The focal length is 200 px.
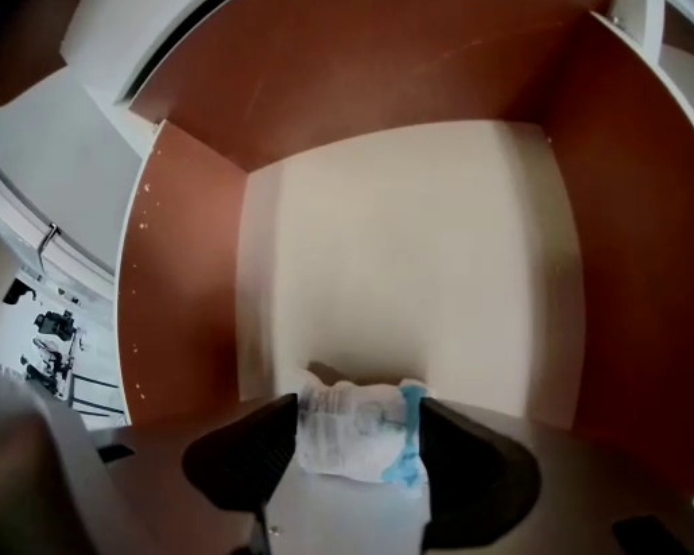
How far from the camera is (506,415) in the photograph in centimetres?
9.5

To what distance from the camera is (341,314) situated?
0.135 metres

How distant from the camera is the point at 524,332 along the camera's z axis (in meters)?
0.091

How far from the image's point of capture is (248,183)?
188mm

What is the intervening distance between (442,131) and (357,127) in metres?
0.062

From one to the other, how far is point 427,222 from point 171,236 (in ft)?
0.593

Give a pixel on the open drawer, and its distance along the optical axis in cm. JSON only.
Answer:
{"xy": [395, 249], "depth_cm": 12.8}

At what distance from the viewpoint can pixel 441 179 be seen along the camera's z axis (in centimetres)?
12.3

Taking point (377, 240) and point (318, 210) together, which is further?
point (318, 210)

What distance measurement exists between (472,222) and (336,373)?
5.21 inches

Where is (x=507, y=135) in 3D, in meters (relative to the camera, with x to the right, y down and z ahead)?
(0.112, -0.105, 0.107)

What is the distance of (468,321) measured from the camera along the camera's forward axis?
105mm

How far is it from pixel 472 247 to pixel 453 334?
0.054m

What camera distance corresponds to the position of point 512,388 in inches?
3.46

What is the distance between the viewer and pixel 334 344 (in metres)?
0.133

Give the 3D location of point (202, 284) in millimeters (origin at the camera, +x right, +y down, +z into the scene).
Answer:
(-117, 4, 147)

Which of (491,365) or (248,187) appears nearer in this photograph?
(491,365)

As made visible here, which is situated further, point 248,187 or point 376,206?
point 248,187
